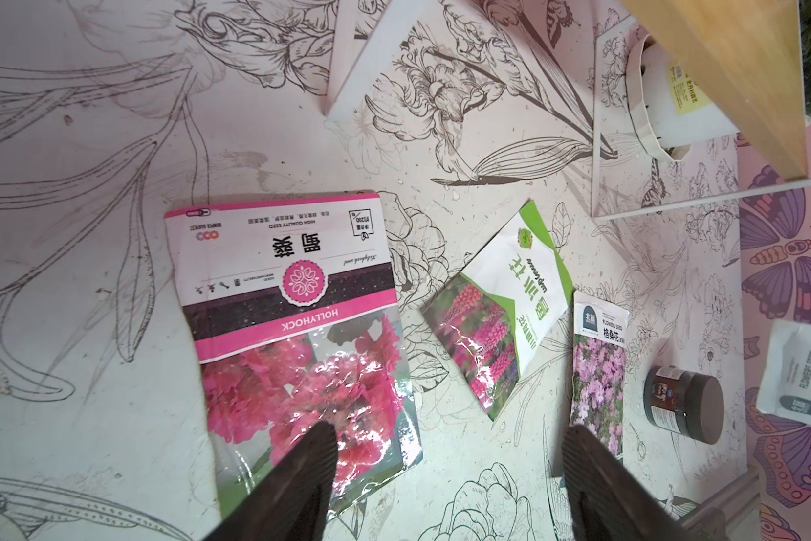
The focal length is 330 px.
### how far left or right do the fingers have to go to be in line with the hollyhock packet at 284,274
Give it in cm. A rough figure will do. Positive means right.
-9

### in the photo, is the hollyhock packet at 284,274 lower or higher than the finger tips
higher

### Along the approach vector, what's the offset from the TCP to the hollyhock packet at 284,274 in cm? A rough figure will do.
9

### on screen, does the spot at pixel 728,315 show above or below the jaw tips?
above

